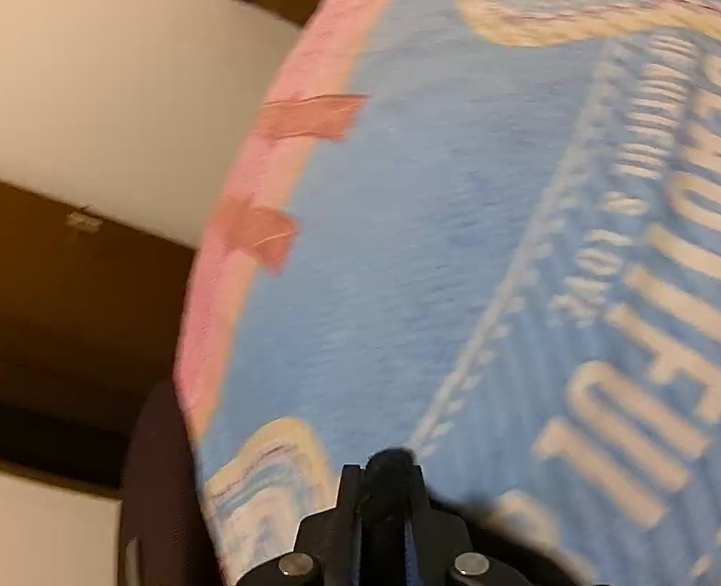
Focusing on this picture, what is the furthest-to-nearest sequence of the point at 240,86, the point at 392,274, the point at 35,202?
the point at 240,86, the point at 35,202, the point at 392,274

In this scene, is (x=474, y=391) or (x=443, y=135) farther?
(x=443, y=135)

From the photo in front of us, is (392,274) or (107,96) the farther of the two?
(107,96)

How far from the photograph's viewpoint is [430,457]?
0.155 metres

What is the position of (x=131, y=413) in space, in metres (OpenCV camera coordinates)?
(-1.145, 0.558, 1.899)

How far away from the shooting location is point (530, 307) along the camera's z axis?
0.143 metres

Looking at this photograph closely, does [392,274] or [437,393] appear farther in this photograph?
[392,274]

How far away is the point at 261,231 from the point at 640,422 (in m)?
0.352

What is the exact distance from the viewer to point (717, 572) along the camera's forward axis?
2.40 inches

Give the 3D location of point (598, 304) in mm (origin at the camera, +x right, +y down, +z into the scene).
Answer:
(73, 1, 122)

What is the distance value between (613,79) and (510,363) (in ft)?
0.408

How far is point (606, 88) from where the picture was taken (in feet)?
0.469

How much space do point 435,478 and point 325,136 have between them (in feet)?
0.949

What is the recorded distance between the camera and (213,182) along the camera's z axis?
2.016m

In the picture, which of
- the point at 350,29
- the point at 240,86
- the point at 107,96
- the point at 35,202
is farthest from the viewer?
the point at 240,86

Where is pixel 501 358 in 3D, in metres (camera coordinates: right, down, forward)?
(0.049, 0.022, 0.145)

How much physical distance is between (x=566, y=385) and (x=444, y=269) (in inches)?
3.17

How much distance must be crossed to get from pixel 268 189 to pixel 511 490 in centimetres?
35.5

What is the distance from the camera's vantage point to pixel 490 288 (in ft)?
0.529

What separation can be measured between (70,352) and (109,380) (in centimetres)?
23.9

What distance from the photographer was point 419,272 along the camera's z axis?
0.656 ft

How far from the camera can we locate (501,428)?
13.4 centimetres

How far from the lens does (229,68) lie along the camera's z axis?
1.862m
